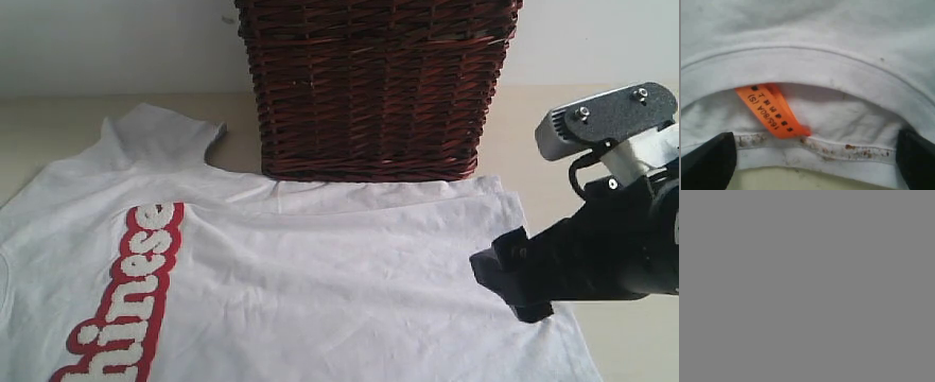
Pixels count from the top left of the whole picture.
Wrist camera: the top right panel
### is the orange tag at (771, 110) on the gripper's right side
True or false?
false

